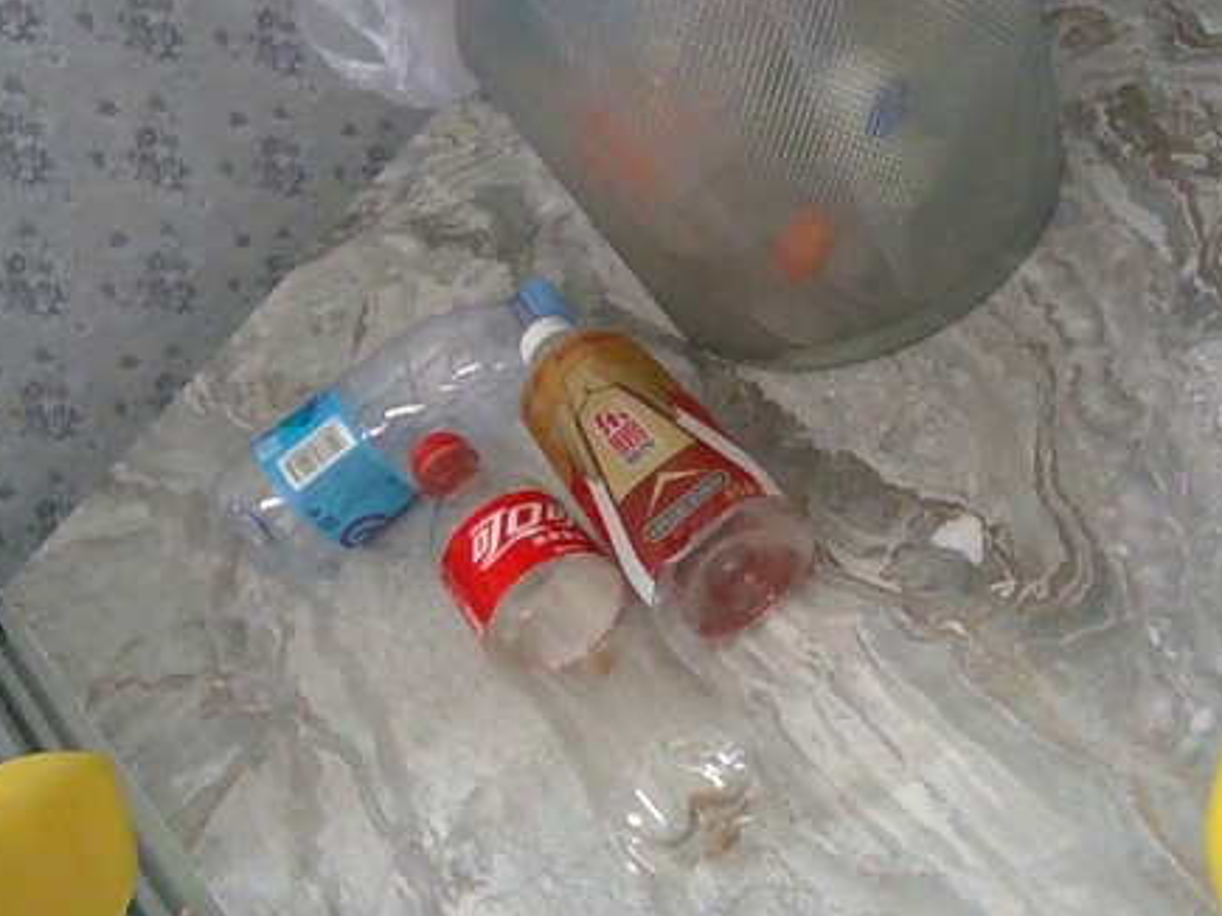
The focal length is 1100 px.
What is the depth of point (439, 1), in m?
0.359
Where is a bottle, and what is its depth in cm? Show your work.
Position in the image: (706, 538)
Edges: (593, 518), (709, 416)
Size in the image = sqrt((709 - 593)**2 + (518 - 416)**2) = 154 px
Actual size ~ 6.0 cm
Distance = focal length * actual size / size in the image = 1100 * 6.0 / 154 = 42.9 cm
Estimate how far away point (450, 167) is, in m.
0.748
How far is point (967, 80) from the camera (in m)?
0.404
